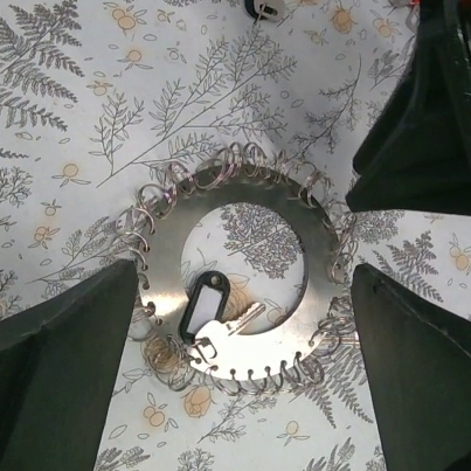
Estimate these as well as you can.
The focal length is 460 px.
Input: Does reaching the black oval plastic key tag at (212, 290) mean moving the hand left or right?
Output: left
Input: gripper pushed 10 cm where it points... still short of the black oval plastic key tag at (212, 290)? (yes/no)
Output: No.
